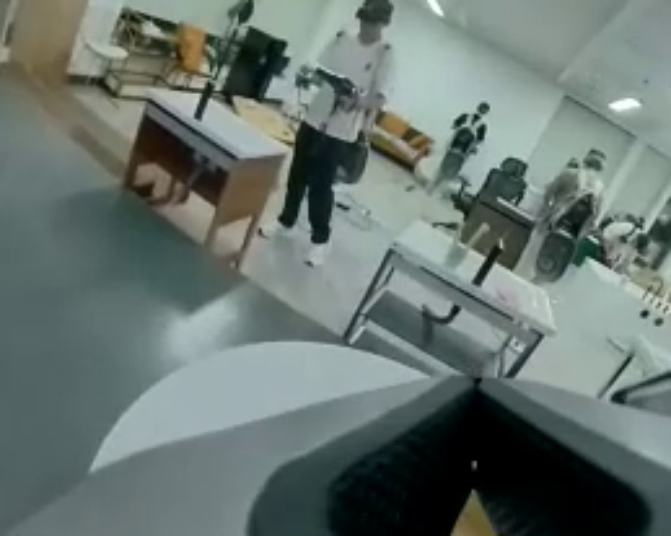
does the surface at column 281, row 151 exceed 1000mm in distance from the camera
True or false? True.
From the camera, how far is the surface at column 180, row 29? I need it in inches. 150.8in.
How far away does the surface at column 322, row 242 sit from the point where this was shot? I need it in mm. 2754mm.
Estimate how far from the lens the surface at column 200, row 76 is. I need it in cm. 416.0cm.
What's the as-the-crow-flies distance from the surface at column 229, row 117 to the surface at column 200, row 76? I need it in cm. 285.3cm.
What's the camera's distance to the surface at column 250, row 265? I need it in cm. 231.2cm.
